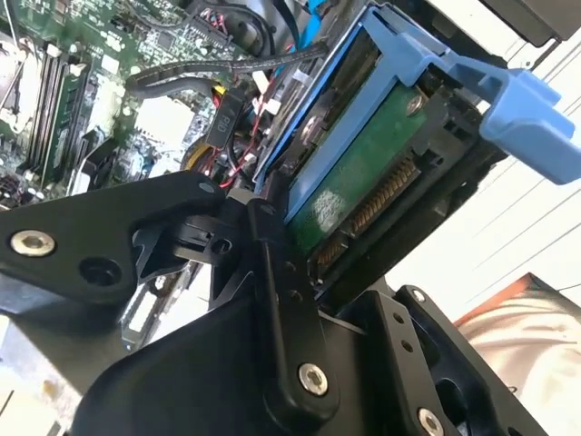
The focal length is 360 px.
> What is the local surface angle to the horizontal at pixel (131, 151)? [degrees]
5 degrees
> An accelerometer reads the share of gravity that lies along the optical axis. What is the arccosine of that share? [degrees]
37 degrees
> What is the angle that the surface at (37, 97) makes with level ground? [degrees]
29 degrees
